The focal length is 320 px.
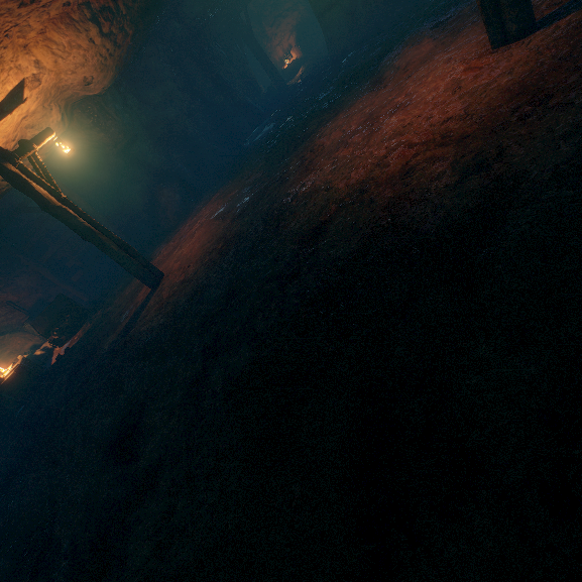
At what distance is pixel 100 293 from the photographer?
13.5 meters

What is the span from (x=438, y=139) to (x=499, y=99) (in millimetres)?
780

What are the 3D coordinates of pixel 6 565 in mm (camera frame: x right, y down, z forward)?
(-3818, 3679, 4357)

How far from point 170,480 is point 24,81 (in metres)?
9.27

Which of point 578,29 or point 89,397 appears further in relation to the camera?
point 89,397

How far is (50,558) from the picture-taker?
12.6ft

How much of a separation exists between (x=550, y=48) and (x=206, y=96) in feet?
46.9

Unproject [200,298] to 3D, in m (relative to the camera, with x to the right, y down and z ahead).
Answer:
(-1.70, 0.13, 6.04)

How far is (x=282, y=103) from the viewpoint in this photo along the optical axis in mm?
15226

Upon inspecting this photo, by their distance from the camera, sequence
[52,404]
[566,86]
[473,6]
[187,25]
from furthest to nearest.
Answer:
[187,25] → [52,404] → [473,6] → [566,86]

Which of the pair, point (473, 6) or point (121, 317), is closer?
point (473, 6)

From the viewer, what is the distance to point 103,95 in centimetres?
1066

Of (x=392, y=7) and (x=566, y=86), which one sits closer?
(x=566, y=86)

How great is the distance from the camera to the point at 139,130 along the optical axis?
13.0m

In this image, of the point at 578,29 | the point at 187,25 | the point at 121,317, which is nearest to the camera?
the point at 578,29

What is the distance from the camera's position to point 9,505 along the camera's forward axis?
5.60 meters

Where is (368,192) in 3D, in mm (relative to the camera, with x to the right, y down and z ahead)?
(1128, -1440, 4680)

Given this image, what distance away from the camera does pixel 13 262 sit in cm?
1361

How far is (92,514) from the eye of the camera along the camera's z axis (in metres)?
3.88

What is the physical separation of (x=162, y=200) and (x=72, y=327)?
588 cm

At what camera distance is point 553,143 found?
2966 millimetres

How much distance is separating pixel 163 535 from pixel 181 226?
34.6 feet

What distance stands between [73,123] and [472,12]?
12.1 m
